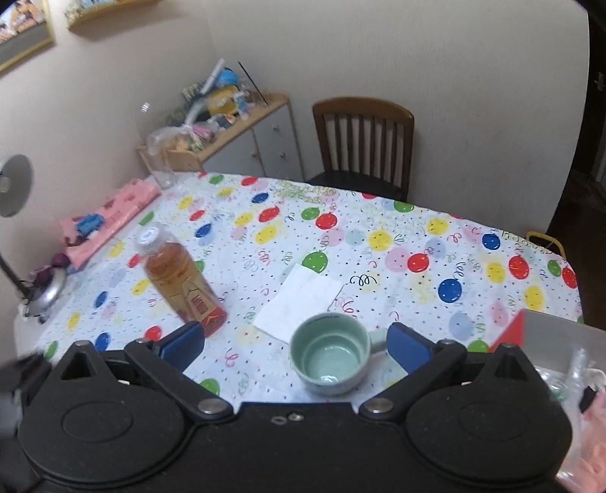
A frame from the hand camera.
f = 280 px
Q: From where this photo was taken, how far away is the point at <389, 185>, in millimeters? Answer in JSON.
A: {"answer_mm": 1086}
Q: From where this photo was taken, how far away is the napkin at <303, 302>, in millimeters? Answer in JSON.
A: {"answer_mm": 405}
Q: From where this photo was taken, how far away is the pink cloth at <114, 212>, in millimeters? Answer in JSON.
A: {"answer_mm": 714}
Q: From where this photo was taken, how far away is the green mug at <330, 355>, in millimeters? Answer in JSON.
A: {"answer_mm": 331}
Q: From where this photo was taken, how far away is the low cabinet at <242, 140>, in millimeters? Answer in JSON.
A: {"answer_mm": 915}
